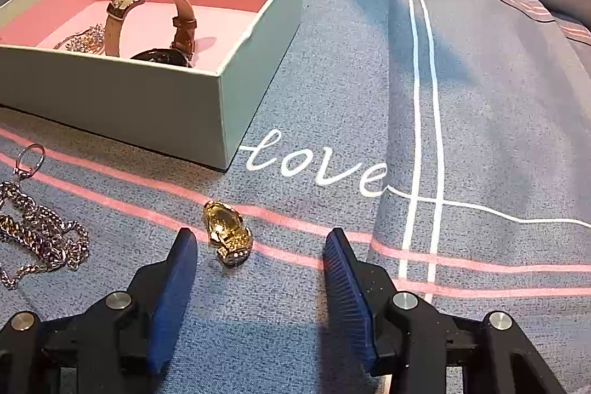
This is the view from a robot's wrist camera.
Width across the gold charm located at column 231, row 236, please. Measure in cm. Return JSON.
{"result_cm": 1.4}
depth of the gold charm located at column 231, row 236
Measure in cm. Return JSON.
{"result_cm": 12.0}
